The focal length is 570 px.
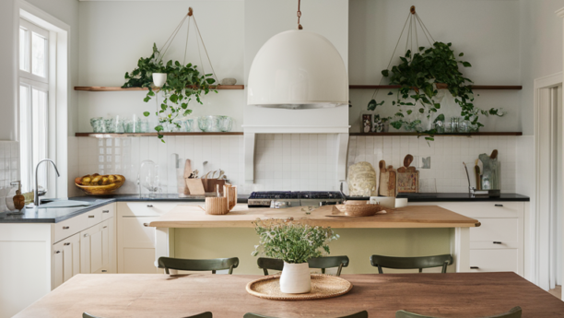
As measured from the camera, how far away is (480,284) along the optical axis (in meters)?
2.70

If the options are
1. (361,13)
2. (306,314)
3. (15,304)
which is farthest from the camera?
(361,13)

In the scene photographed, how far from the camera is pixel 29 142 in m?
5.27

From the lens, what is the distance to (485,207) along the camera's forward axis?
5.47 meters

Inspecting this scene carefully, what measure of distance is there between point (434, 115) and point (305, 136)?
1.37 m

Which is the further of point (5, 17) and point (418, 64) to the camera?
point (418, 64)

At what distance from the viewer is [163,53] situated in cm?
606

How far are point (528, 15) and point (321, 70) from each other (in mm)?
3931

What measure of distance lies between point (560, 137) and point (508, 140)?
0.58 m

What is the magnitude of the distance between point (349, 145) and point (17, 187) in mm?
3186

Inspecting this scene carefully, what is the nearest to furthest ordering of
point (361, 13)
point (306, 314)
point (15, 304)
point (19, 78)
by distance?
point (306, 314)
point (15, 304)
point (19, 78)
point (361, 13)

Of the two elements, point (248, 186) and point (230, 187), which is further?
point (248, 186)

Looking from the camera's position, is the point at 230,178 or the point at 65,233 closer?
the point at 65,233

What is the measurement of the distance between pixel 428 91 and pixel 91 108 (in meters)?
3.52

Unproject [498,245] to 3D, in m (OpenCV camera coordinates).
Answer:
(2.12, 0.85, 5.49)

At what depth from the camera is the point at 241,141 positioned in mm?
6074

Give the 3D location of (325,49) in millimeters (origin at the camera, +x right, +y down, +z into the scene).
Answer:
(213, -529, 2767)

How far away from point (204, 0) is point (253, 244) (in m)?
3.03

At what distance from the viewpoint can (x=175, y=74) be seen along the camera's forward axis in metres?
5.79

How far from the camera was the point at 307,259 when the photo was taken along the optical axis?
246 centimetres

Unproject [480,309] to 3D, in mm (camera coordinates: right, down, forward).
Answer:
(813, 615, 2282)

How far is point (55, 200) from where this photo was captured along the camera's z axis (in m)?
5.37

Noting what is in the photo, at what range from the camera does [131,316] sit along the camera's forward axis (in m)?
2.21
